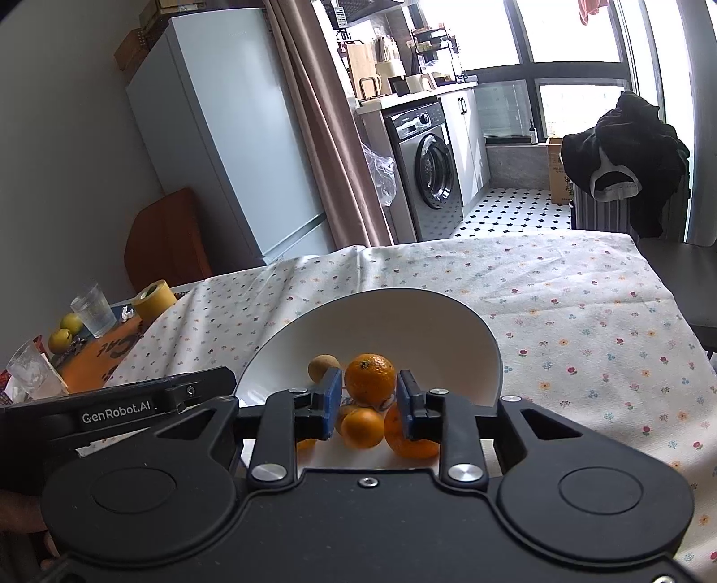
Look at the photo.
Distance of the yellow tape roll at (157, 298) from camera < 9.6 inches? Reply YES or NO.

NO

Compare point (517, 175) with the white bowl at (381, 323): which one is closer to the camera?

The white bowl at (381, 323)

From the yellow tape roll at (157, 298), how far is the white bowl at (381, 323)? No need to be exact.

17 inches

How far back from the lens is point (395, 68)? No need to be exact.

68 inches

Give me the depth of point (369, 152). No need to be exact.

52 inches

